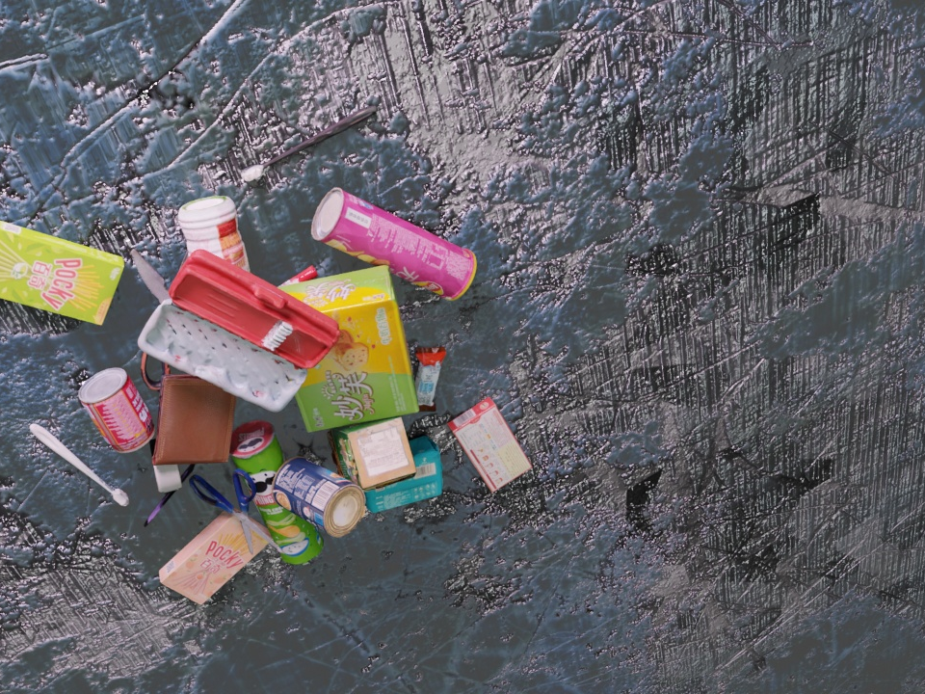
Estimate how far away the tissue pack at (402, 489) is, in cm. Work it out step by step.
Edge pixels: (363, 489), (442, 468)
True size across the view ≈ 12.2 cm
Size in pixels = √((442 − 363)² + (489 − 468)²) = 82 px
Focal length ≈ 880 px
Distance from the camera = focal length × true size / size in pixels = 880 × 12.2 / 82 = 130.9 cm
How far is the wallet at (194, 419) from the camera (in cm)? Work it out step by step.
Edge pixels: (194, 376), (194, 464)
True size across the view ≈ 11.5 cm
Size in pixels = 464 − 376 = 88 px
Distance from the camera = focal length × true size / size in pixels = 880 × 11.5 / 88 = 115.0 cm
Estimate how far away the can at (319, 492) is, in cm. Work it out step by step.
Edge pixels: (278, 470), (359, 520)
True size across the view ≈ 12.8 cm
Size in pixels = √((359 − 278)² + (520 − 470)²) = 95 px
Distance from the camera = focal length × true size / size in pixels = 880 × 12.8 / 95 = 118.6 cm
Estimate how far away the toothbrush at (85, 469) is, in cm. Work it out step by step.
Edge pixels: (30, 424), (128, 504)
True size across the view ≈ 16.9 cm
Size in pixels = √((128 − 30)² + (504 − 424)²) = 127 px
Distance from the camera = focal length × true size / size in pixels = 880 × 16.9 / 127 = 117.1 cm
